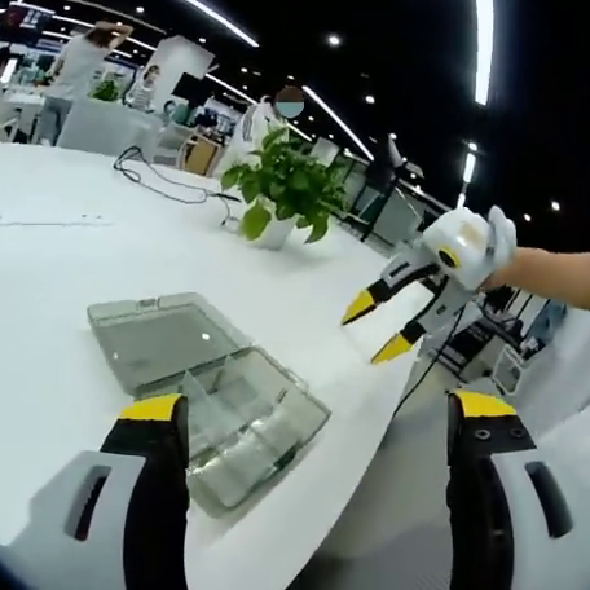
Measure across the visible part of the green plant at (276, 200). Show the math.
True size ≈ 26.7 cm
Endpoints: (243, 234), (316, 162)
Size in the image = √((316 − 243)² + (234 − 162)²) = 103 px
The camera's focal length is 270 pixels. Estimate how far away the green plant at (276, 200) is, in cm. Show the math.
Depth = focal length × true size / size in the image = 270 × 26.7 / 103 = 70.0 cm
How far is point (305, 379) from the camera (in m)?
0.37
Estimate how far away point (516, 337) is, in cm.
246.4
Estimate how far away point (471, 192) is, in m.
4.56
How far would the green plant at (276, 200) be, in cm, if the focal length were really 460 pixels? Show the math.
Depth = focal length × true size / size in the image = 460 × 26.7 / 103 = 119.2 cm
